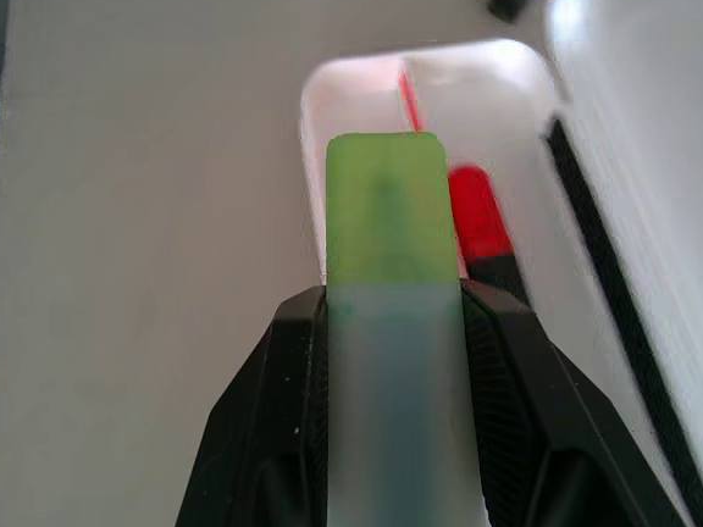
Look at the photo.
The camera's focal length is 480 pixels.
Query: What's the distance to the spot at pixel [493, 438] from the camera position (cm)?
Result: The camera is 7 cm from the spot at pixel [493, 438].
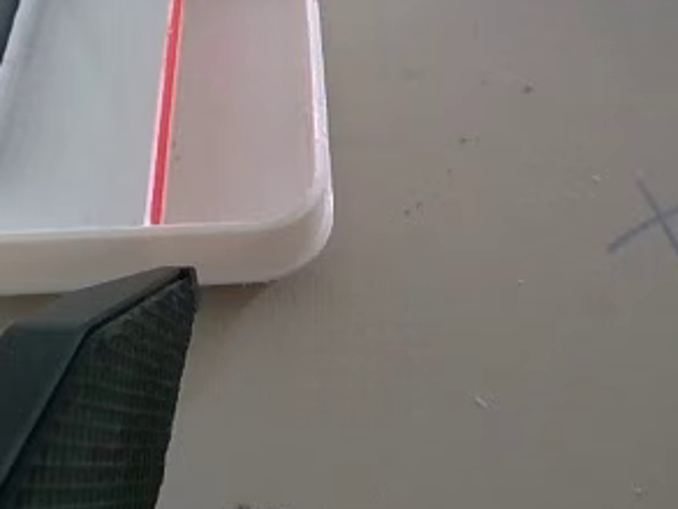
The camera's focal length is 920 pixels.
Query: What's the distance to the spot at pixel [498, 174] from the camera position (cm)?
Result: The camera is 25 cm from the spot at pixel [498, 174].
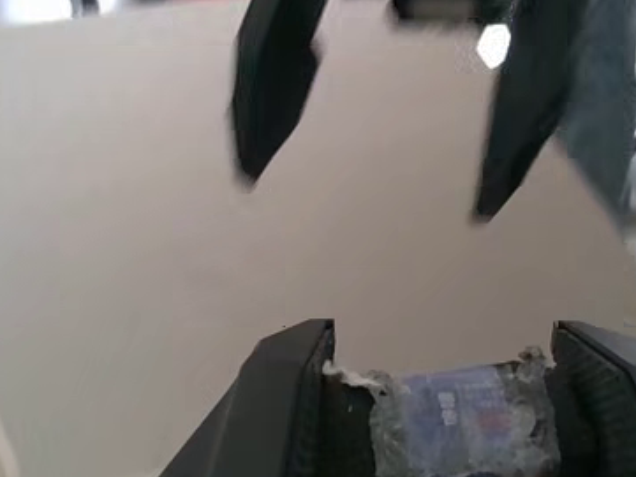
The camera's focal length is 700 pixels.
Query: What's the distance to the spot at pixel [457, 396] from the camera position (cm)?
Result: The camera is 9 cm from the spot at pixel [457, 396].
